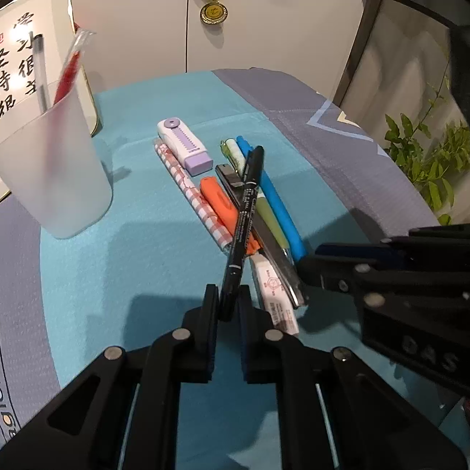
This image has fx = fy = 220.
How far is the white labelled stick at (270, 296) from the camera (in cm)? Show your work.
Actual span: about 1.5 cm
Edges: (261, 301), (284, 289)
Span in pixels = sqrt((284 - 261)^2 + (301 - 289)^2) = 26 px
Depth = focal length * actual span / span in pixels = 220 * 1.5 / 26 = 12.7 cm
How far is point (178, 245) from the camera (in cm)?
14.3
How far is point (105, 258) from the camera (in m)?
0.133
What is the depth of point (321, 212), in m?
0.169
